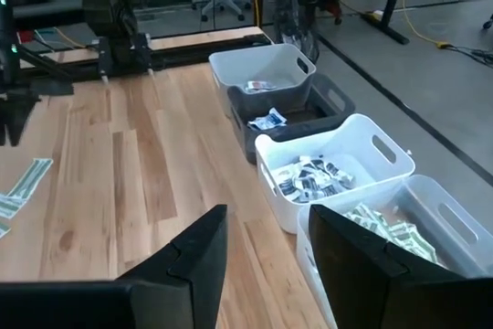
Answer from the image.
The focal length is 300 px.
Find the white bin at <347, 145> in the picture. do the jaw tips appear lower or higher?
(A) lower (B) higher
A
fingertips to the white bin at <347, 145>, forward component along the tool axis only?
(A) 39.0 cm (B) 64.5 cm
A
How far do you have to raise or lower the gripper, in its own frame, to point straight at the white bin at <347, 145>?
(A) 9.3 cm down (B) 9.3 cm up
A
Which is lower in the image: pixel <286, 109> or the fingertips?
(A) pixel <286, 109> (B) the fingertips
B
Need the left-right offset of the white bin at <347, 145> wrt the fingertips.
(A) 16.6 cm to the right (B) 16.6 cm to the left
A
